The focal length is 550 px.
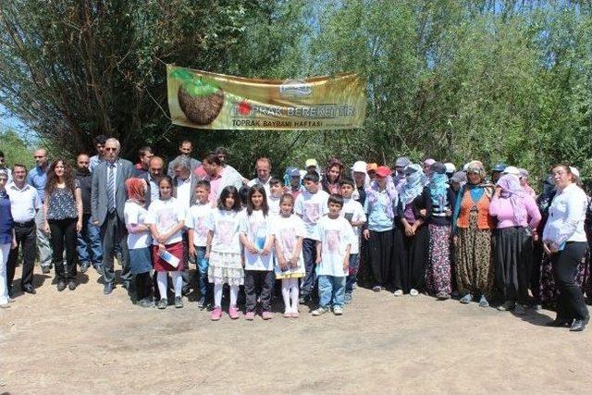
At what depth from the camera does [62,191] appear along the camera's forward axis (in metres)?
7.10

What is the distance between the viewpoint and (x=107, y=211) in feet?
23.2

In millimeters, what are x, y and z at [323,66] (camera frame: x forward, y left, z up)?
(10078, -504, 2425)

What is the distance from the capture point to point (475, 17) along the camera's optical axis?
37.9ft

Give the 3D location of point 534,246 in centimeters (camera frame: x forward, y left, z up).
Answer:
(651, -284, -58)

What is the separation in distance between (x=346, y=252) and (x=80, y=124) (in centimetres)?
565

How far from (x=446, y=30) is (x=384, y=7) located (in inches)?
58.0

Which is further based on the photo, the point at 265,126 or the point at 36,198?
the point at 265,126

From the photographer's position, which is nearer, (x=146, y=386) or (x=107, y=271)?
(x=146, y=386)

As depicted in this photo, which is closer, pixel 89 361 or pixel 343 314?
pixel 89 361

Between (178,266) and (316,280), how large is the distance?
1.70 m

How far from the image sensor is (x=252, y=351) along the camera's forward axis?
507 cm

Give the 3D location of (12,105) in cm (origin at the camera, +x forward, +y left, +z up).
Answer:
(935, 486, 157)

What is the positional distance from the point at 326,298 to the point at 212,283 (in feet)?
4.53

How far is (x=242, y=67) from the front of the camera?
10.1 m

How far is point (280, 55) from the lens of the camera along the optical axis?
10539mm

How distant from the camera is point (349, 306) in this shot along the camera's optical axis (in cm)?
661

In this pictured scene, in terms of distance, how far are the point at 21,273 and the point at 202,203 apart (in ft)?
10.9

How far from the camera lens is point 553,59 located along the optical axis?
1339 cm

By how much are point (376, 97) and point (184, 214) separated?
15.5 feet

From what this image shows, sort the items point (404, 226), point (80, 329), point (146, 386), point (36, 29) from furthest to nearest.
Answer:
point (36, 29) → point (404, 226) → point (80, 329) → point (146, 386)

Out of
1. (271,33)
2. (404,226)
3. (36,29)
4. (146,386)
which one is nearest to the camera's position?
(146,386)

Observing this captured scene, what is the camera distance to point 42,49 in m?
8.72
